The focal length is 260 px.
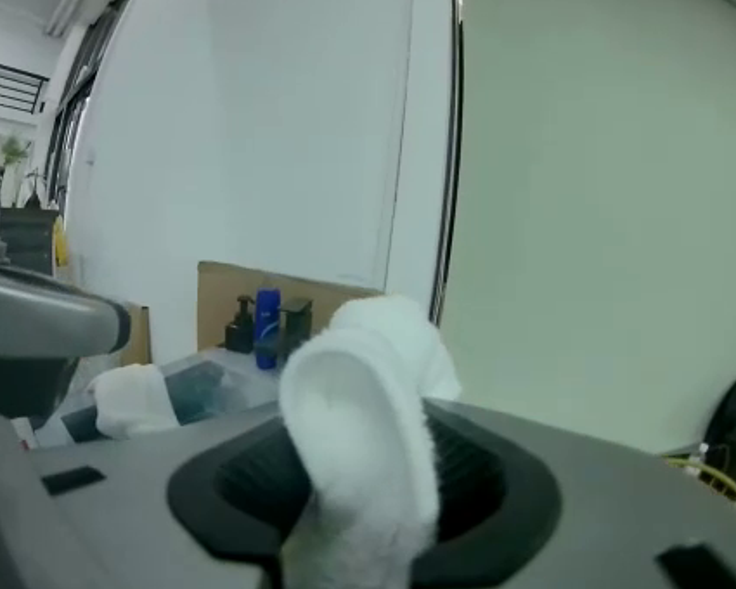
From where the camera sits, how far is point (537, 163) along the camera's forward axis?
0.576 metres

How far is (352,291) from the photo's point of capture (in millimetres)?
567

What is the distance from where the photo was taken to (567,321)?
2.040 ft

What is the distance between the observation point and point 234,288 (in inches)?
26.62

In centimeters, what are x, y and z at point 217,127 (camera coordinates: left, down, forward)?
(48.6, -52.8, 66.2)

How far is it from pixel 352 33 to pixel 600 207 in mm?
829

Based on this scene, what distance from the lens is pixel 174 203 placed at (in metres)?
0.756

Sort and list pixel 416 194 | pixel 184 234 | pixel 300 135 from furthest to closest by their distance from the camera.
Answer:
pixel 184 234 → pixel 300 135 → pixel 416 194

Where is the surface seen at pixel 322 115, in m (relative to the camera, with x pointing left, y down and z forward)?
(0.113, -0.449, 0.560)

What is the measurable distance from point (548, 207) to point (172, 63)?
1.558 meters

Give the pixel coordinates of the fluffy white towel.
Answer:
(359, 411)

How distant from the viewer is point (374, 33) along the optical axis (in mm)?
486

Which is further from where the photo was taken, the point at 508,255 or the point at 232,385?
the point at 508,255

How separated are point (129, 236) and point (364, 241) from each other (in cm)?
108.9

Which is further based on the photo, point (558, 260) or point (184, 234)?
point (184, 234)

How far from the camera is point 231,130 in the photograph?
0.646 meters

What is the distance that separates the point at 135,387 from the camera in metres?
0.359

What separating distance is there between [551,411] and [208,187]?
1.247 metres
